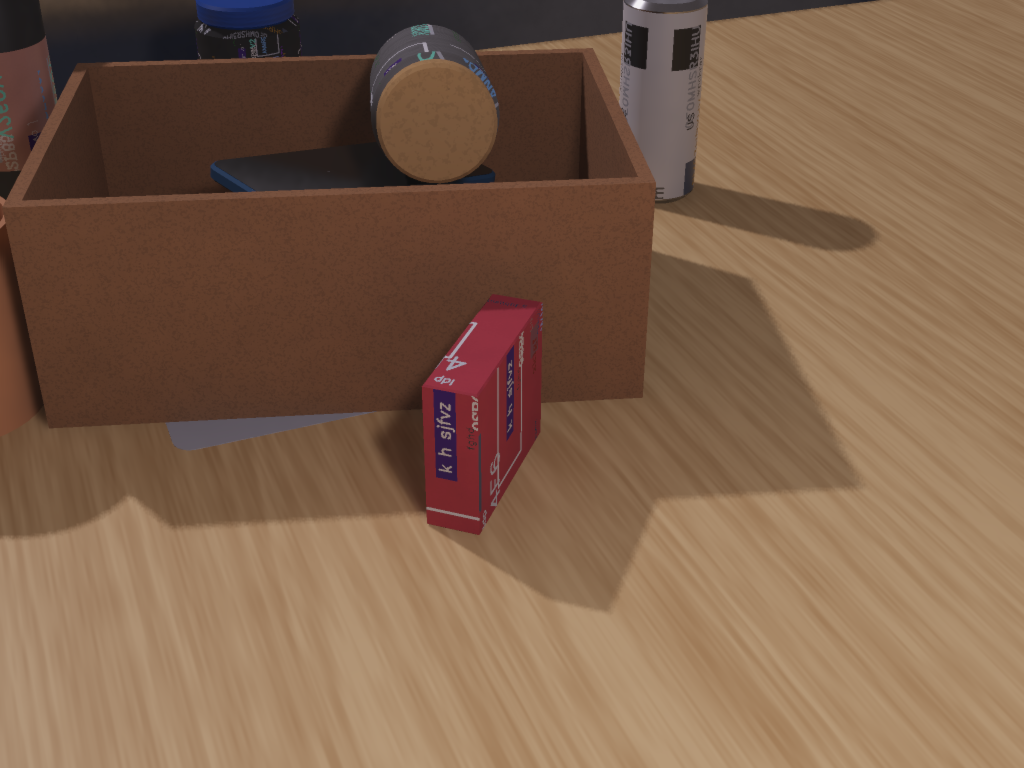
Let me check the distance from the jar at pixel (432, 104) to the box at pixel (482, 413). Measure in centimetres. Roughly is fine. 18 cm
Depth reading at the can at pixel (664, 87), in centimetres? Roughly is fine. 87 cm
Quick one: depth of the box at pixel (482, 413), in centimetres? Roughly is fine. 58 cm
